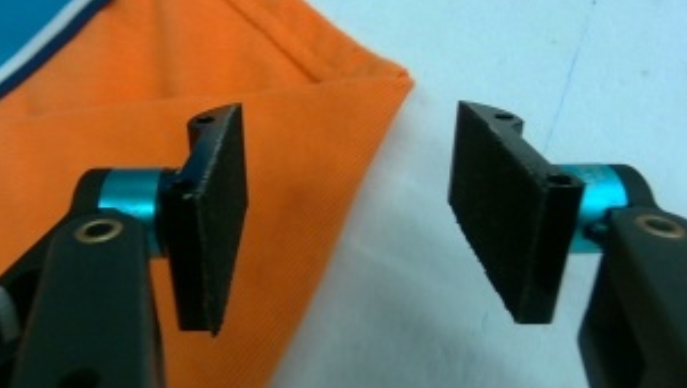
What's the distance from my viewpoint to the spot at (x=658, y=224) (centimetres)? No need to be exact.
Depth: 7 centimetres.
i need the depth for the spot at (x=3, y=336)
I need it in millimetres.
64 millimetres, roughly.
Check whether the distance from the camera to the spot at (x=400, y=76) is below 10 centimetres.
No
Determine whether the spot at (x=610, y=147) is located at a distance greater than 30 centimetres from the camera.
No
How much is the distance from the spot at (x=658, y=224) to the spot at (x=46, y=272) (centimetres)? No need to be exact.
That's roughly 9 centimetres.
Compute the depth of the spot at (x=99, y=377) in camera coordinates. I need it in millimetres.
I'd say 48 millimetres.
